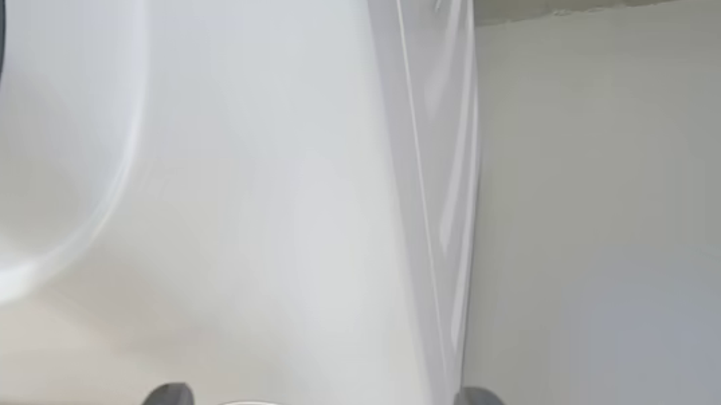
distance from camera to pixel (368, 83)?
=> About 0.237 m
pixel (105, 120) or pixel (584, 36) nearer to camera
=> Pixel (105, 120)
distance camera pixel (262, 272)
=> About 0.302 m
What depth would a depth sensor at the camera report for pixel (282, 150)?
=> About 0.258 m
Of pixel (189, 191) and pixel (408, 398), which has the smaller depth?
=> Pixel (189, 191)
